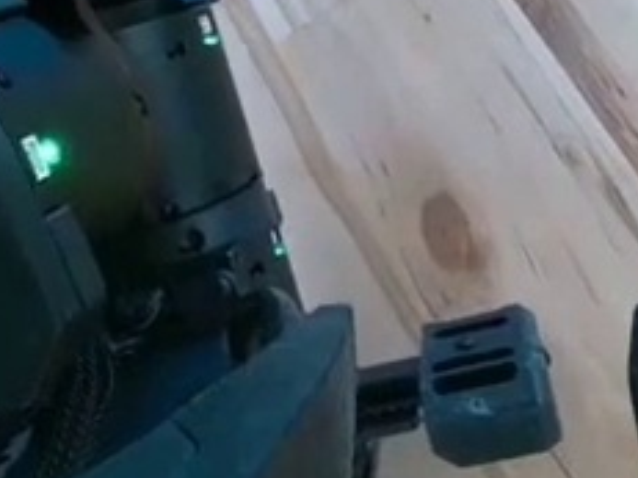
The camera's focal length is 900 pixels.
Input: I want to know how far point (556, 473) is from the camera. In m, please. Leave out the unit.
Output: 0.279
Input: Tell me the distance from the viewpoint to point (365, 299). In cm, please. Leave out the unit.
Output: 31.8
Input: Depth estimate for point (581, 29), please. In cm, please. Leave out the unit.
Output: 31.2
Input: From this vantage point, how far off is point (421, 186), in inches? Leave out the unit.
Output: 12.6
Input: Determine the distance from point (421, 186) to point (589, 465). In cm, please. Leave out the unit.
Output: 11.1
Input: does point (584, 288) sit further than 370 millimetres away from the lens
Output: No
